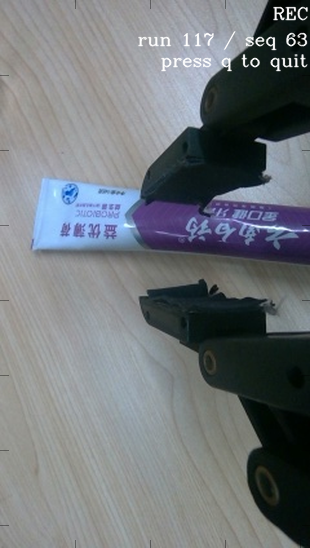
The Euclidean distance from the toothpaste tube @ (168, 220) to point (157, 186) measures 0.056 metres.
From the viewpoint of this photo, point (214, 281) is 0.167 metres away.
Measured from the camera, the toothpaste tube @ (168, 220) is 0.147 metres away.
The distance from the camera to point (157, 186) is 0.091 metres.
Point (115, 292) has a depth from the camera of 0.175 metres.
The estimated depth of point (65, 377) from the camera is 0.180 metres.
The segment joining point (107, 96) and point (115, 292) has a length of 0.123 metres.
